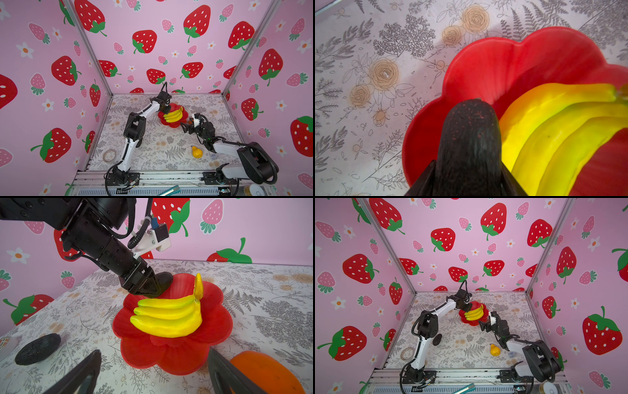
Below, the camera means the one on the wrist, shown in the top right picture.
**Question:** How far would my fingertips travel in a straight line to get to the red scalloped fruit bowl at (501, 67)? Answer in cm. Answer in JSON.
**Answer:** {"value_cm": 9.7}

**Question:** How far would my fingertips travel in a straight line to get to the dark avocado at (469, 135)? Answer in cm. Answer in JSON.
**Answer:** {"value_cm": 3.9}

